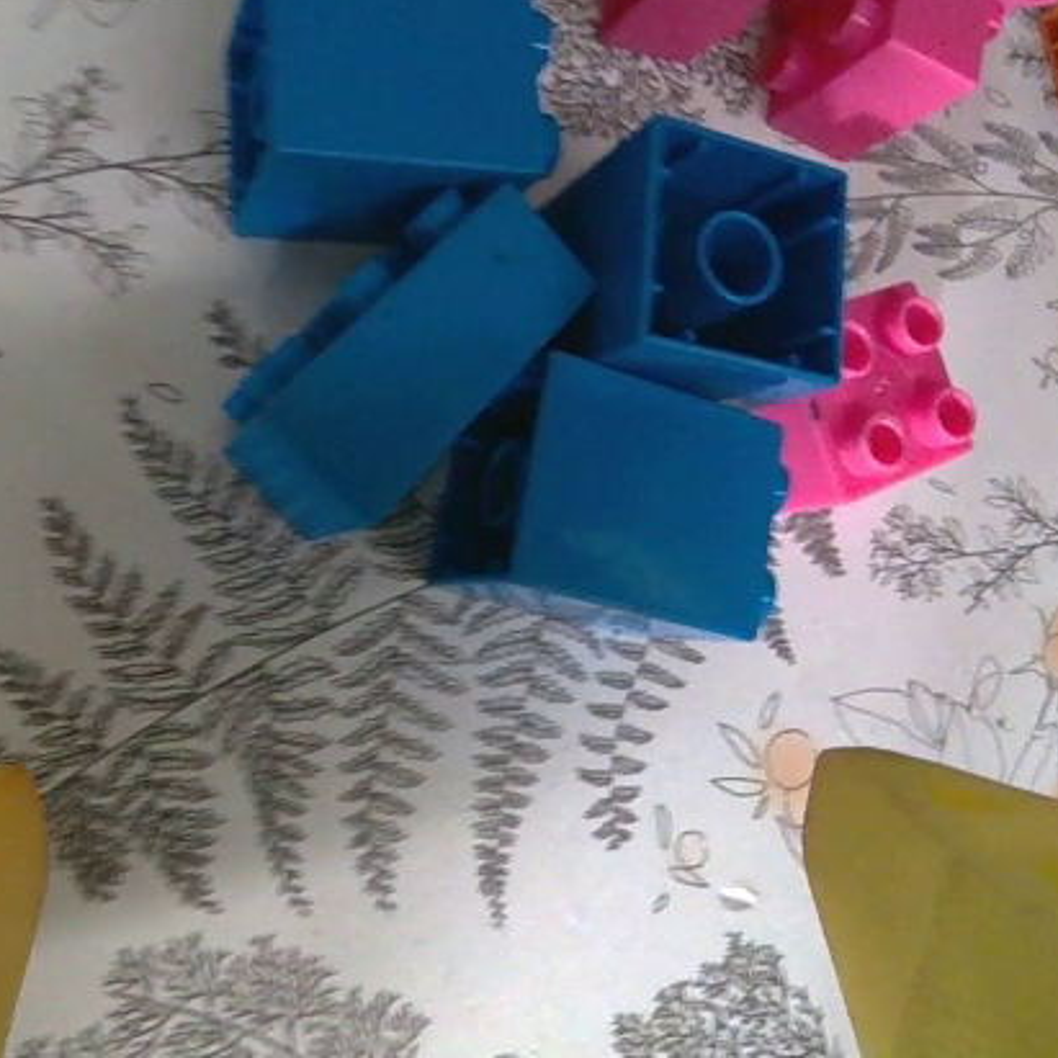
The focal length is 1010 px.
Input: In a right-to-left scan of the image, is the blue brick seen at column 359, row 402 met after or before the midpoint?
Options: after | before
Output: after
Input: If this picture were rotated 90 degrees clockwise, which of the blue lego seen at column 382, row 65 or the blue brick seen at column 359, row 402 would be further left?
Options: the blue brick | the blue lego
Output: the blue brick
